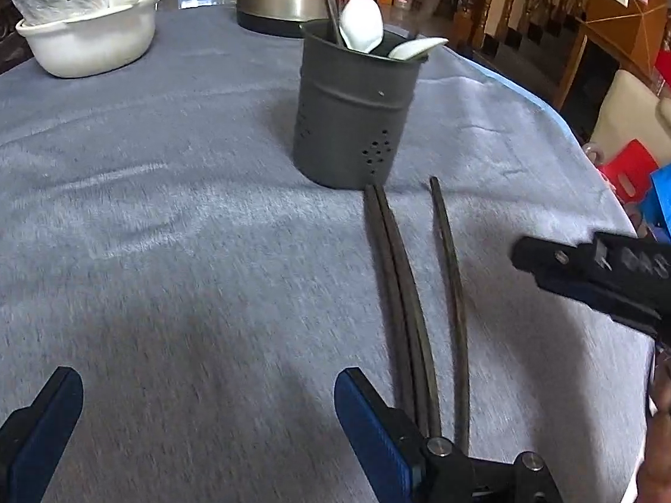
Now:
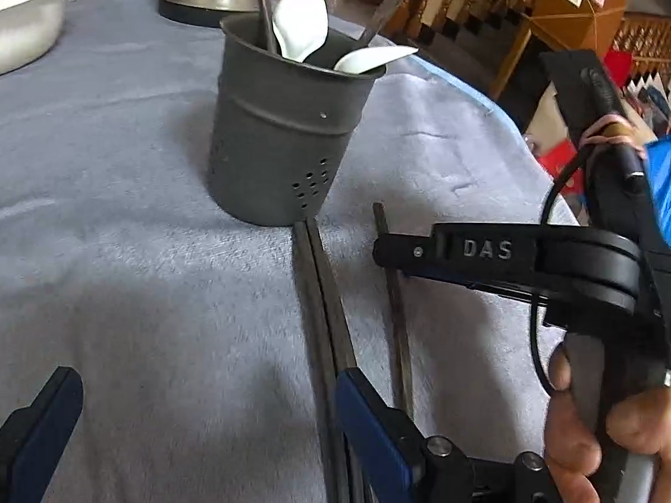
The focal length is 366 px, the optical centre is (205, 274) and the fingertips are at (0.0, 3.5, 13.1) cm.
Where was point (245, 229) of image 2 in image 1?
[325, 190]
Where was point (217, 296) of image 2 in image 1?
[303, 239]
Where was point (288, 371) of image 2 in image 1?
[362, 299]
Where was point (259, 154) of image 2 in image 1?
[334, 125]
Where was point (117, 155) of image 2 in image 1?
[215, 134]
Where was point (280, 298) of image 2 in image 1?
[355, 243]
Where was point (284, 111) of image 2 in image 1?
[351, 90]
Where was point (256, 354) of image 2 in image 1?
[335, 283]
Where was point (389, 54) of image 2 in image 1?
[430, 43]
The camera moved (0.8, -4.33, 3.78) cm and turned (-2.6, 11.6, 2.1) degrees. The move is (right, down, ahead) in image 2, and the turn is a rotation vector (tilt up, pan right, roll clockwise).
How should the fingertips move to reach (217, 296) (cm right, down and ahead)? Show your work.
Same point in image 1: (303, 239)
Lens distortion: small
Without the rotation = (303, 239) rotated by (2.6, -11.6, -2.1) degrees = (225, 221)
Shift in y = 221 − 296 = -75 px
Pixels from centre = 221 − 274 = -53 px
Depth = (focal length × move down − pixels from centre × move ahead) / shift = (366 × (-4.33) − (-53) × 3.78) / (-75) = (-1584.78 − (-200.34)) / (-75) = -1384.44 / (-75) = 18.5 cm
Right of the camera = (x − centre x) × depth / focal length = (217 − 205) × 18.5 / 366 = 0.6 cm
Down from the camera = (y − centre y) × depth / focal length = (296 − 274) × 18.5 / 366 = 1.1 cm
Offset = (right, down, depth) − fingertips = (0.6, 1.1, 18.5) − (0.0, 3.5, 13.1) = (0.6, -2.4, 5.4) cm
Would closing now pinch that exact spot? no
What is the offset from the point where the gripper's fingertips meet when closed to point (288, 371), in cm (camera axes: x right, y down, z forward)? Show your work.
Same point in image 1: (362, 299)
Lens distortion: small
Without the rotation = (362, 299) rotated by (2.6, -11.6, -2.1) degrees = (281, 277)
Shift in y = 277 − 371 = -94 px
Pixels from centre = 277 − 274 = 3 px
Depth = (focal length × move down − pixels from centre × move ahead) / shift = (366 × (-4.33) − 3 × 3.78) / (-94) = (-1584.78 − 11.34) / (-94) = -1596.12 / (-94) = 17.0 cm
Right of the camera ≈ 4.0 cm
Down from the camera ≈ 4.7 cm
Offset = (right, down, depth) − fingertips = (4.0, 4.7, 17.0) − (0.0, 3.5, 13.1) = (4.0, 1.2, 3.9) cm
Would closing now pinch that exact spot? no
